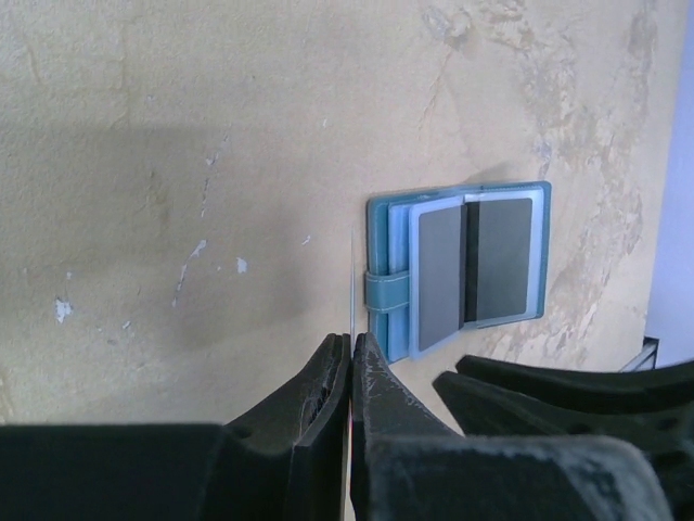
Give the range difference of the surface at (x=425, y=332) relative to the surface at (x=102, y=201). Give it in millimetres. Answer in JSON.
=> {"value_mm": 113}
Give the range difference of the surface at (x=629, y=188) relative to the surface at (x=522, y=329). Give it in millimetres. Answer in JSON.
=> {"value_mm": 116}
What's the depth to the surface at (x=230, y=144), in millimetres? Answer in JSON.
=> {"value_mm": 203}
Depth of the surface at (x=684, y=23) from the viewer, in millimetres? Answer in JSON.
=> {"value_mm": 554}
